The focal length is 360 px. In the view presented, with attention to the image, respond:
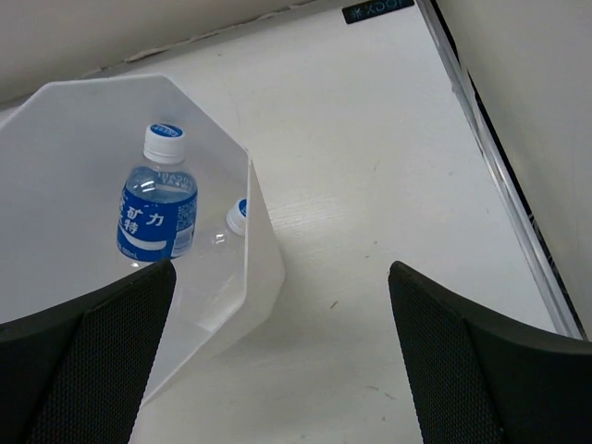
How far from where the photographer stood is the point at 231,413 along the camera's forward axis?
1.491ft

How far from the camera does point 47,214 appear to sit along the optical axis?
304mm

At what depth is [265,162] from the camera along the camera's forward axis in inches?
20.75

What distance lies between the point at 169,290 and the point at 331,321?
0.348 m

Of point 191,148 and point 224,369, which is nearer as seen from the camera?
point 191,148

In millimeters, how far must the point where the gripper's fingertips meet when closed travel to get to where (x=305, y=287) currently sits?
336

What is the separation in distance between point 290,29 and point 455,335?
0.599 meters

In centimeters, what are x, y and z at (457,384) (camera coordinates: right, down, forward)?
(3.8, 3.7, 8.5)

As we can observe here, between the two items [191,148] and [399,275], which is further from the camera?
[191,148]

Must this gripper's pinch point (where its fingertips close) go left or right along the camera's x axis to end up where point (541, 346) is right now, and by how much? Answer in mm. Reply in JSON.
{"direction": "right", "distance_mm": 51}

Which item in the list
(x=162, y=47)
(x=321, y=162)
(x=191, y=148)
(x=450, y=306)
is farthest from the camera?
(x=162, y=47)

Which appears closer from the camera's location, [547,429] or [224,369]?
[547,429]

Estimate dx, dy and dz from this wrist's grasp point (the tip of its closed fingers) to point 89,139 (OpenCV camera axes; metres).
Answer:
(-0.163, -0.089, 0.144)

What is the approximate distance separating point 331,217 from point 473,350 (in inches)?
16.57

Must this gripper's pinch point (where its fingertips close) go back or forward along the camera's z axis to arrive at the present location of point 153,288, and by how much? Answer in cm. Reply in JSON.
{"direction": "back", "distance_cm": 2.1}

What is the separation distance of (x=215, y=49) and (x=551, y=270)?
59.1cm

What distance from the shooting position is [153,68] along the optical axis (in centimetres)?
59.1

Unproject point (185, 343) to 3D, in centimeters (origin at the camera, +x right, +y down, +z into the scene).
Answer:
(-14.6, 15.3, 47.7)

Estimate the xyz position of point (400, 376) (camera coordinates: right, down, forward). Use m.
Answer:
(0.128, 0.182, 0.441)

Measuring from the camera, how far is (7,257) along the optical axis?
0.926ft

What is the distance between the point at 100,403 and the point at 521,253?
0.496 metres

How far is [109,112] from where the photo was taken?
0.279 meters

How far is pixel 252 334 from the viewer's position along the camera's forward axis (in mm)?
473

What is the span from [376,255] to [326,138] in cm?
18.4

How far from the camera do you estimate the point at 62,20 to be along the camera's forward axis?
515mm

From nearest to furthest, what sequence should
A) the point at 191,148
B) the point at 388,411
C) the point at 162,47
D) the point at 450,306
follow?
the point at 450,306, the point at 191,148, the point at 388,411, the point at 162,47

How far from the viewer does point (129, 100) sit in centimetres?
26.9
